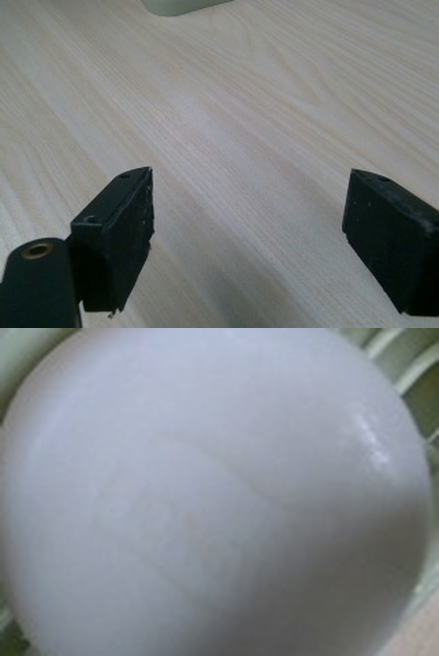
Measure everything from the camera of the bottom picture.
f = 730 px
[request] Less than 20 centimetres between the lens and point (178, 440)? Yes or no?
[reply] Yes
